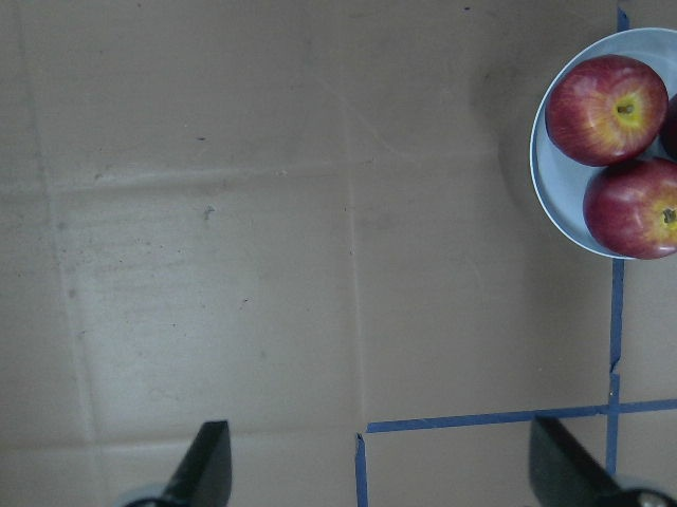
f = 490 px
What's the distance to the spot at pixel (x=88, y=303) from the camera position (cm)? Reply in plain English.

That's 42.5 centimeters.

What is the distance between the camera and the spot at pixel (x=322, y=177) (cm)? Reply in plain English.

41.2 centimeters or so.

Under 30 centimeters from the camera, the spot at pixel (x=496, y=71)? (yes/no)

no

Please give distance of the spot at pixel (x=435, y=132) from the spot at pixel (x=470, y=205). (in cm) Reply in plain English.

My estimate is 6.8 centimeters.

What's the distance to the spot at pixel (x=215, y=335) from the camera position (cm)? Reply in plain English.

It's roughly 43.3 centimeters from the lens.

